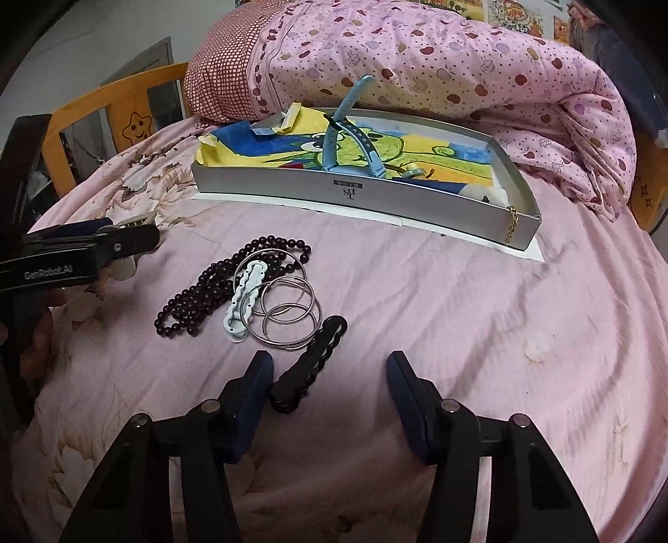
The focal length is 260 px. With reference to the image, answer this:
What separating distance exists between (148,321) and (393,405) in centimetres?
15.1

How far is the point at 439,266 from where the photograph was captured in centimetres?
15.9

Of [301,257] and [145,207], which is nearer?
[301,257]

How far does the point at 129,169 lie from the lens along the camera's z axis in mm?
343

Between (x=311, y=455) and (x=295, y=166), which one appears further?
(x=295, y=166)

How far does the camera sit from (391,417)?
0.101m

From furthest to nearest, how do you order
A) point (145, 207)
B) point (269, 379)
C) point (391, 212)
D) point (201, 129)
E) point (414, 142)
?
point (201, 129)
point (414, 142)
point (145, 207)
point (391, 212)
point (269, 379)

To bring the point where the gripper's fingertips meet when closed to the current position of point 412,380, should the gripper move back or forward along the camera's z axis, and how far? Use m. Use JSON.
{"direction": "back", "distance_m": 0.037}

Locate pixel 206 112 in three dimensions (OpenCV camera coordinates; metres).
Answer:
(-0.267, -0.388, 0.409)

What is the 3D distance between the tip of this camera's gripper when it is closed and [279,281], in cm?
5.9

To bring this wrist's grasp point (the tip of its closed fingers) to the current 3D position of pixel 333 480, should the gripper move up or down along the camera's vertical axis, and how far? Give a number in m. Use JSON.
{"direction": "down", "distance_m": 0.040}

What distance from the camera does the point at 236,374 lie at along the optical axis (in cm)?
11.7

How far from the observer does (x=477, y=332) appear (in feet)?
0.405

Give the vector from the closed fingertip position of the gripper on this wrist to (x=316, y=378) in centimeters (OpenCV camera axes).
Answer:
(-0.7, 0.4, -1.4)

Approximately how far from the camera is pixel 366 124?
1.143 feet

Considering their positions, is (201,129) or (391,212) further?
(201,129)

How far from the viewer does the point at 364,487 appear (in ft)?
0.263

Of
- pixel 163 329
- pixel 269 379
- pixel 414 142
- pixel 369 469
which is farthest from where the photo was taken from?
pixel 414 142

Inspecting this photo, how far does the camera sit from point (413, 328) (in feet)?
0.426

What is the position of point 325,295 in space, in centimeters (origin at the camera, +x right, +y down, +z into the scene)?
(-0.2, 0.2, 14.8)

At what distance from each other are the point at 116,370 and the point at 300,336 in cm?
11.9

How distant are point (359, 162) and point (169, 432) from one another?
295 mm

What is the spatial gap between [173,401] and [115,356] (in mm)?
58

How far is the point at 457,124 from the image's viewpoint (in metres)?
0.320

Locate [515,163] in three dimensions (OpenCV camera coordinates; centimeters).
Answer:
(29.5, -20.1, 28.9)

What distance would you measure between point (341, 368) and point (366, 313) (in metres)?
0.035

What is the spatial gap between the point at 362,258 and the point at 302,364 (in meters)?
0.082
